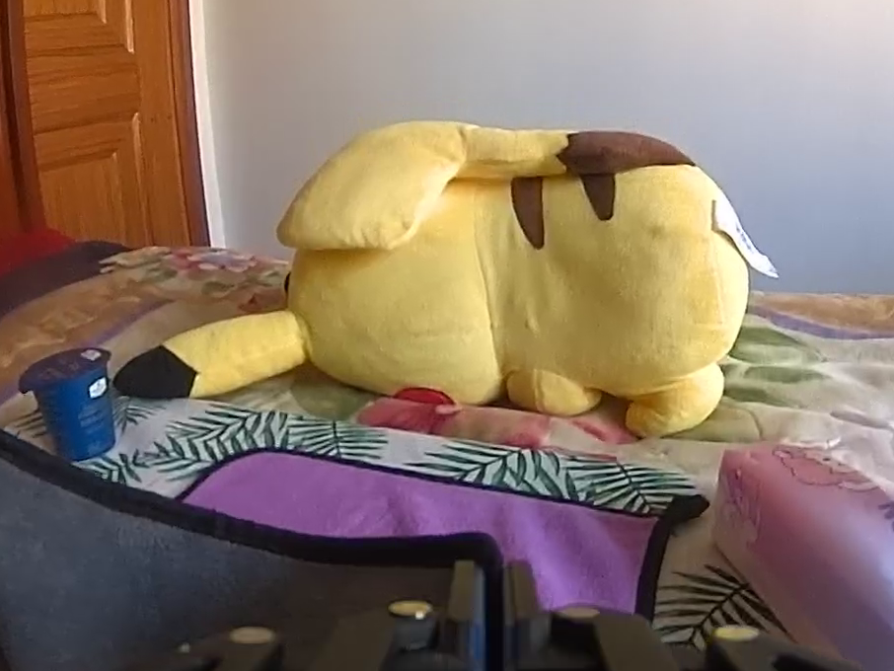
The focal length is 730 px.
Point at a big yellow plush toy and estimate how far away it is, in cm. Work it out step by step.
Position in the image: (476, 264)
Edges: (439, 391), (460, 124)
Apparent size = sqrt((460 - 439)^2 + (391 - 124)^2) = 268 px
True size ≈ 20.9 cm
Distance from the camera = focal length * true size / apparent size = 730 * 20.9 / 268 = 56.9 cm
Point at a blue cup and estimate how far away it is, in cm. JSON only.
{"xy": [70, 385], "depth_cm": 43.0}
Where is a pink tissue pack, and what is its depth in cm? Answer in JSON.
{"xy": [875, 559], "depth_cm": 25.2}
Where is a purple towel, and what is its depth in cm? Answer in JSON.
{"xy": [585, 554], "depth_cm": 35.2}
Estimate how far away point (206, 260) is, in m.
0.91
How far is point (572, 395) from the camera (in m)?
0.55
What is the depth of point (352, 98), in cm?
157.7
